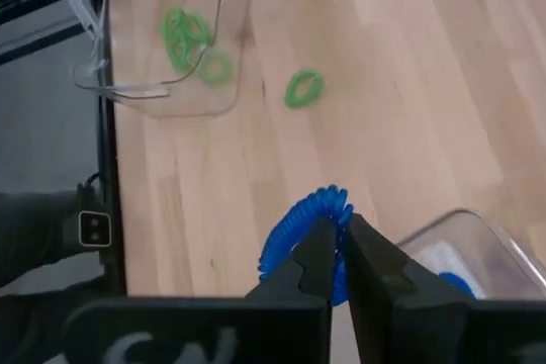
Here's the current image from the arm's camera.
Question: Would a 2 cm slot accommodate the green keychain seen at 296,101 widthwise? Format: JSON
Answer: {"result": false}

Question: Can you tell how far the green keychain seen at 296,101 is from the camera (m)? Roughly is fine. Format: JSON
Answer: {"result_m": 0.42}

